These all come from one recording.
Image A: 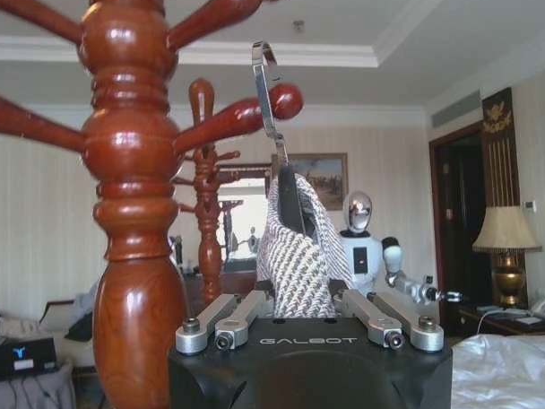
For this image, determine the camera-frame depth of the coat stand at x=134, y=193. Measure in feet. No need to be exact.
The camera is 1 ft from the coat stand at x=134, y=193.
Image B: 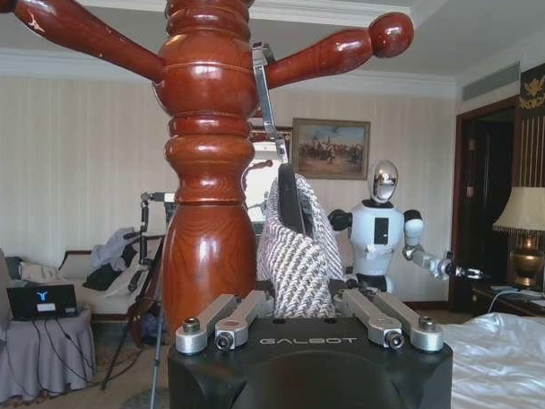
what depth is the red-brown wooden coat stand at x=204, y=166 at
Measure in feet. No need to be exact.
The camera is 1 ft from the red-brown wooden coat stand at x=204, y=166.
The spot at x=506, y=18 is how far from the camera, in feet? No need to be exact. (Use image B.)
It's roughly 8 ft from the lens.
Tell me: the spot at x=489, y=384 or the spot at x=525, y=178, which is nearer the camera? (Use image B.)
Closer: the spot at x=489, y=384
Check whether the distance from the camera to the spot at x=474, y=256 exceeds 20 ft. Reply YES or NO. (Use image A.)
NO
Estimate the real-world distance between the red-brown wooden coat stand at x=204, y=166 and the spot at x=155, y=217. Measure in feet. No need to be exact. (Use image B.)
My estimate is 11 ft.
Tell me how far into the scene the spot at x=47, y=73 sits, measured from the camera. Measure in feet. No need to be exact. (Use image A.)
That's 9 ft.
